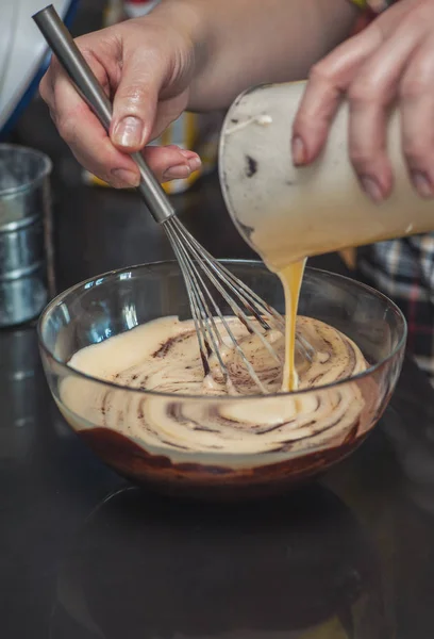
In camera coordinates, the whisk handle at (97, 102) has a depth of 77.6 cm.
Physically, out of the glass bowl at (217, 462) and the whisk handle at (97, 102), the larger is the glass bowl.
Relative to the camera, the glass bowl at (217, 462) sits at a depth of 67.3 cm.
